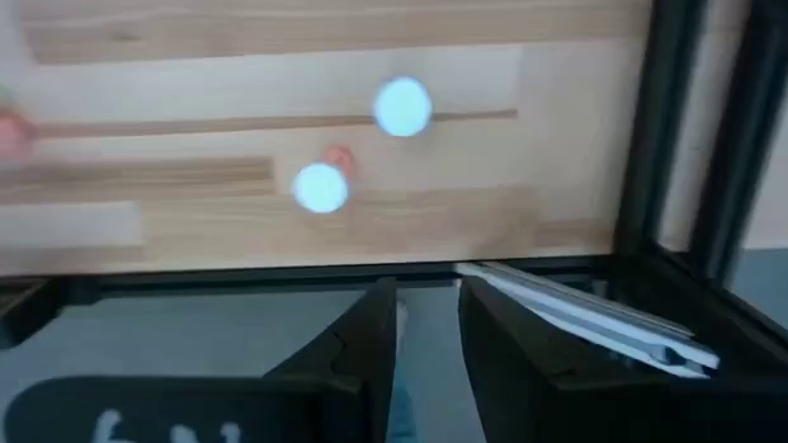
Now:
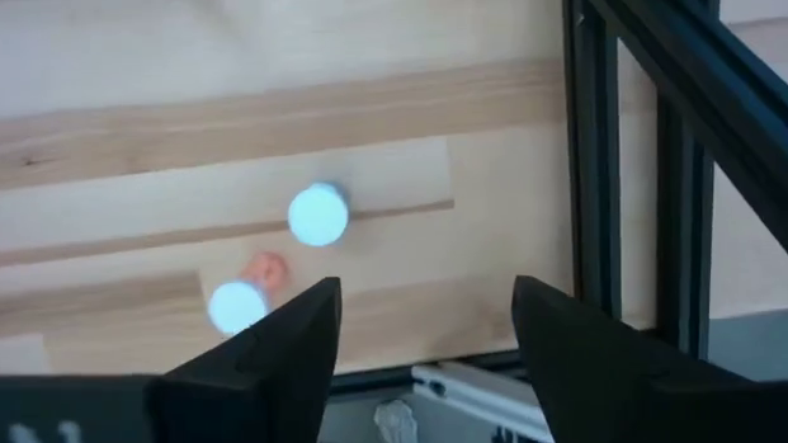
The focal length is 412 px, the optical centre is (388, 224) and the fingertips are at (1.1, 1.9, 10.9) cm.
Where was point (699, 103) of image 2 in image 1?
out of view
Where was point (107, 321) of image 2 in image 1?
[193, 196]
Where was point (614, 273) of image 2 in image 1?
[661, 196]
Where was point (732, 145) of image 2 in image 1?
out of view
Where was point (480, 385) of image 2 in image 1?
[520, 283]
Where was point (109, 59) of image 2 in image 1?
out of view
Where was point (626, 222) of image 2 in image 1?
[682, 146]
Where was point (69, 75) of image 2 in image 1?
out of view
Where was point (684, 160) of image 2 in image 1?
[758, 85]
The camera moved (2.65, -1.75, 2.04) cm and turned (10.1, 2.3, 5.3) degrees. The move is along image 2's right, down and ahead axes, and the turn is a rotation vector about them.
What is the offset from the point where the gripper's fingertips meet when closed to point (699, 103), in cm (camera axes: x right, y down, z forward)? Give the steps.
Match in image 1: out of view, so can't triangulate
Depth ≈ 14.5 cm
Right of the camera ≈ 11.1 cm
Down from the camera ≈ -4.3 cm
Offset = (right, down, depth) - fingertips = (11.1, -4.3, 14.5) - (1.1, 1.9, 10.9) = (10.0, -6.2, 3.6) cm
Between the fingers? no
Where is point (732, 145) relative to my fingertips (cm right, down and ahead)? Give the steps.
Match in image 1: out of view, so can't triangulate
Depth ≈ 13.5 cm
Right of the camera = (x - centre x) * depth / focal length = (732 - 388) * 13.5 / 412 = 11.3 cm
Down from the camera = (y - centre y) * depth / focal length = (145 - 224) * 13.5 / 412 = -2.6 cm
Offset = (right, down, depth) - fingertips = (11.3, -2.6, 13.5) - (1.1, 1.9, 10.9) = (10.2, -4.5, 2.6) cm
Between the fingers? no
